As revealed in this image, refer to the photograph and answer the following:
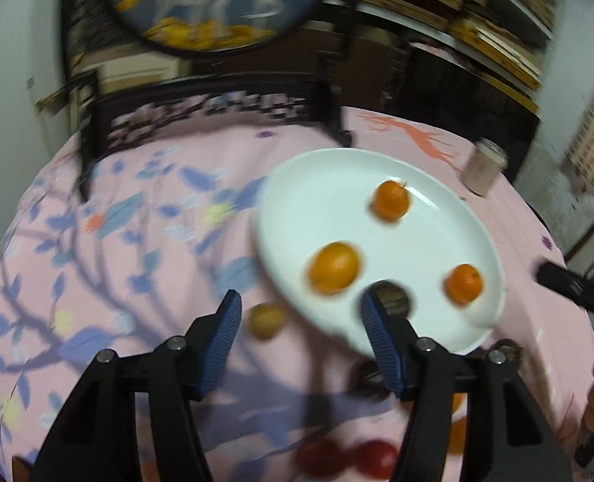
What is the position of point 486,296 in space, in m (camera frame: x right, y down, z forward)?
(0.184, 0.057, 0.196)

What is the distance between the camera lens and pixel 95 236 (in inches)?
7.60

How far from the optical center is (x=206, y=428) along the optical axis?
118 mm

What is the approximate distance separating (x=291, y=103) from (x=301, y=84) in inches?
1.39

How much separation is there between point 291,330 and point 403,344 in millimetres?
109

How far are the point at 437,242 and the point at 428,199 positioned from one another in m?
0.065

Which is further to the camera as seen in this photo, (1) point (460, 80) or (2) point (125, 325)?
(1) point (460, 80)

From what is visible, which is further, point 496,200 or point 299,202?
point 496,200

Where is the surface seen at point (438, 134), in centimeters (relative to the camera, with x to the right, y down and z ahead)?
(34.3, -25.4, 51.4)

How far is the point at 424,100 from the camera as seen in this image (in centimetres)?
88.6

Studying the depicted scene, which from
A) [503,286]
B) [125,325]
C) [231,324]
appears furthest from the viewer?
[503,286]

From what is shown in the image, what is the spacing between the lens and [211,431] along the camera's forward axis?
0.117 metres

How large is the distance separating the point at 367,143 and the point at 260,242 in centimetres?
30.3

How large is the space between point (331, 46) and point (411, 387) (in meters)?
1.113

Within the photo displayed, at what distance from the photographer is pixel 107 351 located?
2.56 inches

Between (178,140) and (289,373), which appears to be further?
(178,140)

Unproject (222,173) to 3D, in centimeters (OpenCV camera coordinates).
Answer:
(-8.5, -7.7, 27.7)

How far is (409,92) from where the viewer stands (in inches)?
34.27

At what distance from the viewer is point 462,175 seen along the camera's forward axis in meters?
0.377

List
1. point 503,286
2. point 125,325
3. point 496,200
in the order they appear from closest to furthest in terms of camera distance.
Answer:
point 125,325 → point 503,286 → point 496,200

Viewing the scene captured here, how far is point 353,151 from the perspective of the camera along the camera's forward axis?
296 millimetres

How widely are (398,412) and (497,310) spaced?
4.85 inches

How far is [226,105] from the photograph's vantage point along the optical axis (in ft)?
1.017
